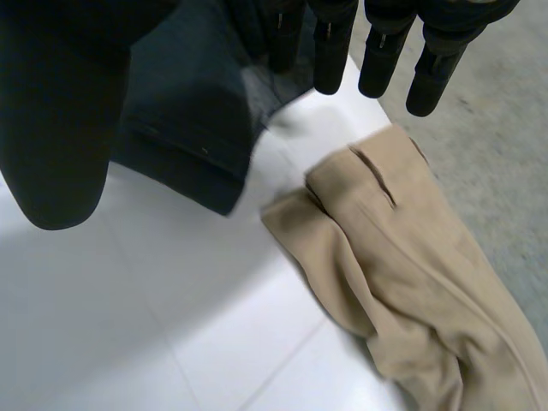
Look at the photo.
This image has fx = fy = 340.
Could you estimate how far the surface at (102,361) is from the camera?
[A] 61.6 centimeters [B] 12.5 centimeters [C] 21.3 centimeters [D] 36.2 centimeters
[B]
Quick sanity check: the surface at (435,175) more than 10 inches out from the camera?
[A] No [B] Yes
[B]
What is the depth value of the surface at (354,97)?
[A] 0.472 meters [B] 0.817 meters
[A]
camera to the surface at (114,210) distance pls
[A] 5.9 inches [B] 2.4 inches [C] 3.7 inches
[A]
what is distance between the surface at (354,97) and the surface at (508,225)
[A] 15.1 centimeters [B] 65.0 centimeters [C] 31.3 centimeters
[C]
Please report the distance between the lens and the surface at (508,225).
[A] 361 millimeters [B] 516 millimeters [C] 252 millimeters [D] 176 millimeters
[B]
